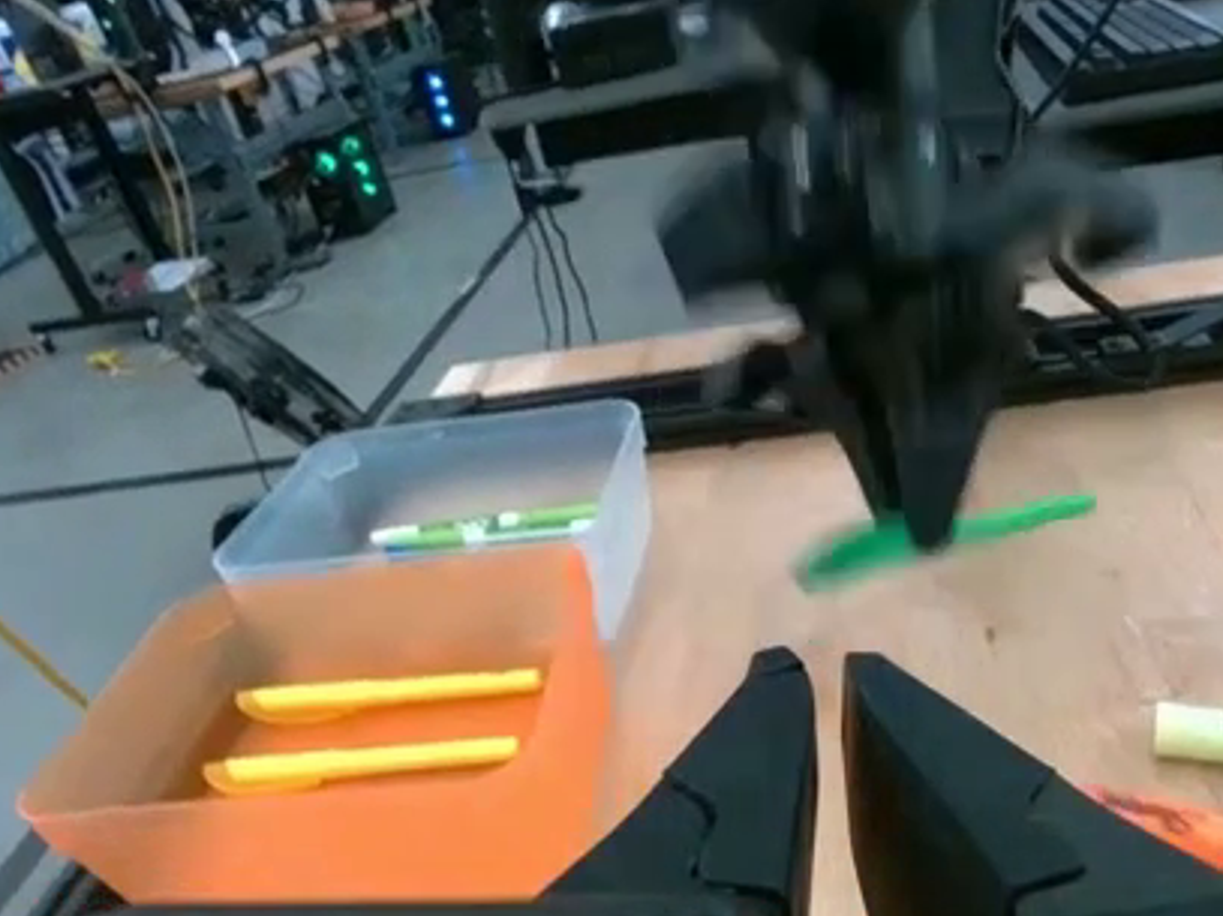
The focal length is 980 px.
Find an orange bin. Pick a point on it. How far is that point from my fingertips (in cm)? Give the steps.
Where the fingertips would meet: pixel (810, 686), depth ≈ 11.0 cm
Orange bin: pixel (455, 836), depth ≈ 31.7 cm
Ahead = object depth - fingertip depth = 31.7 - 11.0 = 20.7 cm
Right of the fingertips ≈ -9.7 cm
Down from the fingertips ≈ 8.5 cm
Total distance = sqrt(ahead^2 + right^2 + down^2) = sqrt(20.7^2 + (-9.7)^2 + 8.5^2) = 24.4 cm
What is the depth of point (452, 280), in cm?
381.7
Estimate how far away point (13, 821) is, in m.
1.695
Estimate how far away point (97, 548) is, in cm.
249.1
